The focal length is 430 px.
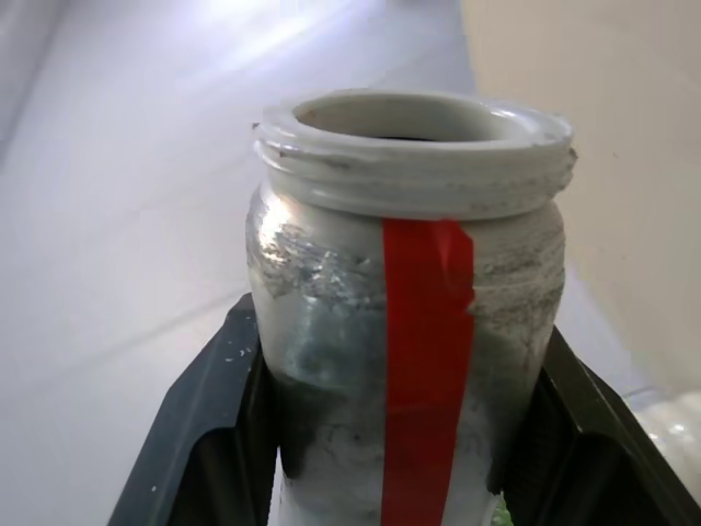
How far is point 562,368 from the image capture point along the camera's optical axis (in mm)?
65

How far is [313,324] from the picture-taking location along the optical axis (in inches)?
2.22

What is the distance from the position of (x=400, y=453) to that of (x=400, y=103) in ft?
0.178

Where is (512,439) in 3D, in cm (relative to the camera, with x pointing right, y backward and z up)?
(2.5, -6.6, -2.7)

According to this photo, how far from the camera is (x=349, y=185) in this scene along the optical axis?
53mm

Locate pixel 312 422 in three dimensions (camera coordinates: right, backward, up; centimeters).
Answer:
(-0.5, -6.3, -2.3)

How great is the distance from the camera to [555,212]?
6.2 cm

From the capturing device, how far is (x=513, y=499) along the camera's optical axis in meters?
0.071

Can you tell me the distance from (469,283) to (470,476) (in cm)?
3.3

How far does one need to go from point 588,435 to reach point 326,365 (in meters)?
0.036

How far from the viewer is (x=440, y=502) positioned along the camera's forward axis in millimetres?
67

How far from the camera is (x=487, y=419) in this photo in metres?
0.061

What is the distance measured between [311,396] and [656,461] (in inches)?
1.89

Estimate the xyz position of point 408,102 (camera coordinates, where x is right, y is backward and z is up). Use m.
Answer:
(0.009, -0.071, 0.027)

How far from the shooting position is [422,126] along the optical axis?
2.81 inches

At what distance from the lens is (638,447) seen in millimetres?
58

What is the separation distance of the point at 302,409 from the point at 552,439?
3.6 centimetres

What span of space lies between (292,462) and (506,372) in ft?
0.127
